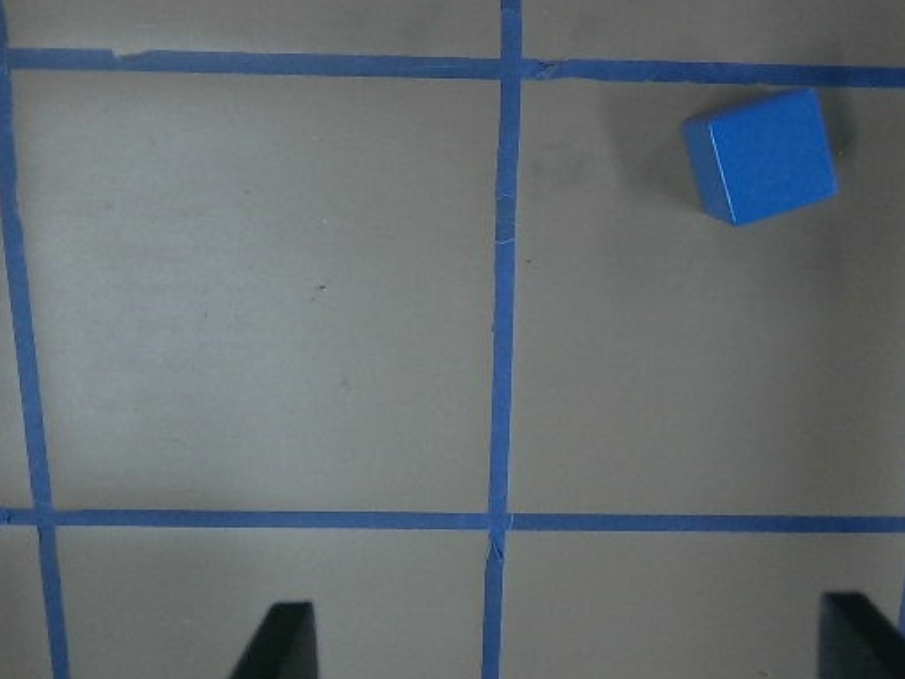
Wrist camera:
Determine the physical width of the blue block at (759, 155).
Answer:
6.2 centimetres
From where this photo was taken, how far away is the blue block at (759, 155)?
Answer:
36.5 centimetres
